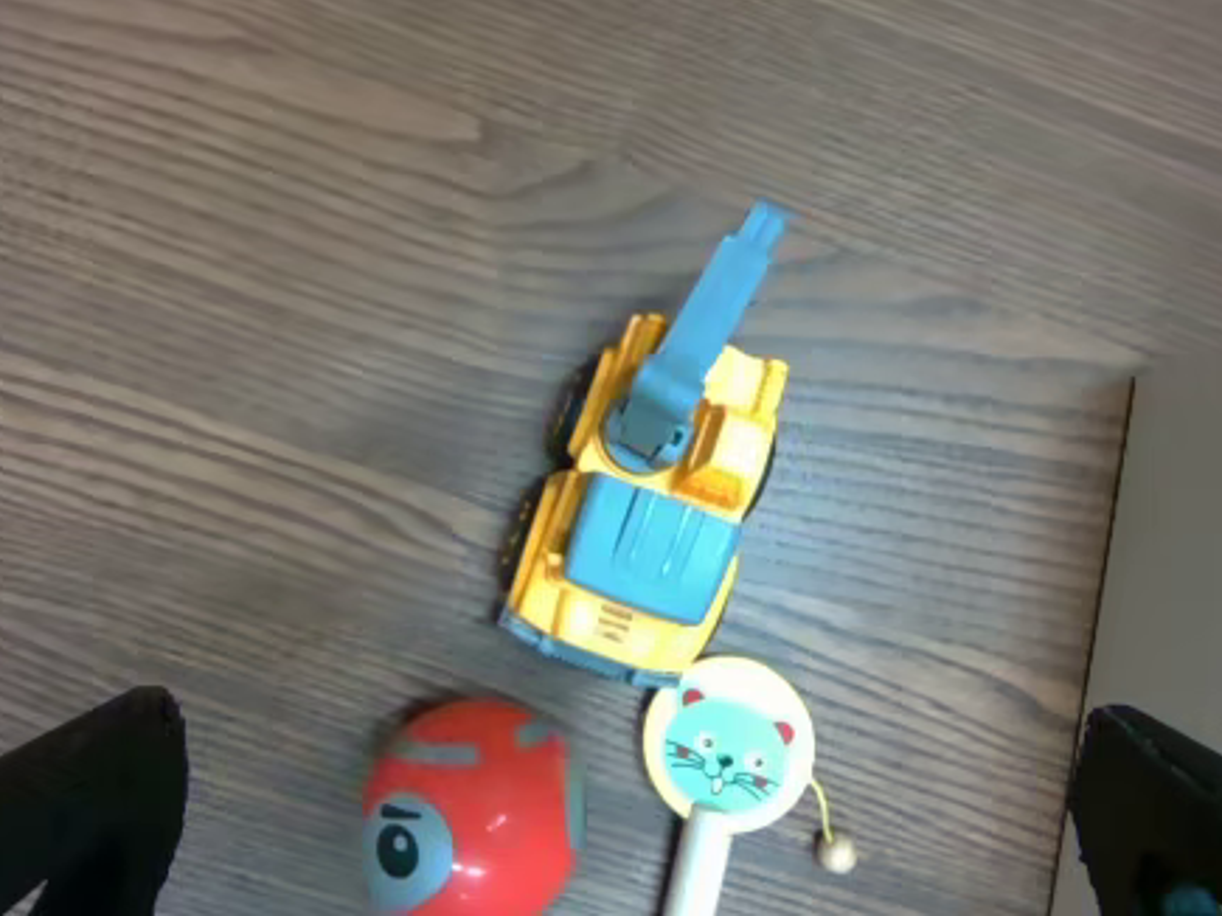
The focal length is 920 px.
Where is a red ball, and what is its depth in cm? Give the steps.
Position in the image: (473, 793)
Edges: (363, 807), (582, 807)
Size in the image = 582 − 363 = 219 px
True size ≈ 5.5 cm
Depth = focal length × true size ÷ size in the image = 920 × 5.5 ÷ 219 = 23.1 cm
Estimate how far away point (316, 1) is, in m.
0.31
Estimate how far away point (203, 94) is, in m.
0.30
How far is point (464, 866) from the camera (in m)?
0.21
